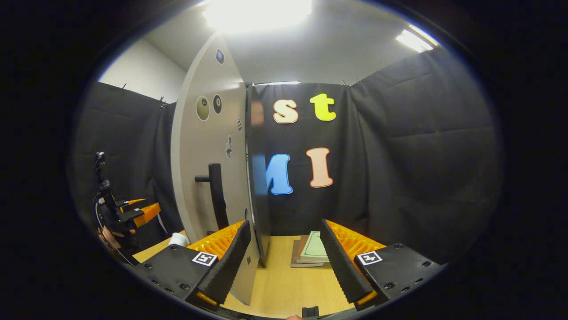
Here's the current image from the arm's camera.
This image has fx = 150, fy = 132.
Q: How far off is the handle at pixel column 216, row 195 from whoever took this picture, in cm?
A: Looks like 20.7 cm.
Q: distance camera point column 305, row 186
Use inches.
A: Around 35.7 in.
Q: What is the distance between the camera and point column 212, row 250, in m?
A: Looks like 0.080 m.
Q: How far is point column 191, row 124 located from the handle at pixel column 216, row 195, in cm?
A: They're about 13.4 cm apart.
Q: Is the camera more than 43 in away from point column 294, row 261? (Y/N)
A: N
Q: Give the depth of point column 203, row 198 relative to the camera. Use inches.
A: 7.8 in from the camera.
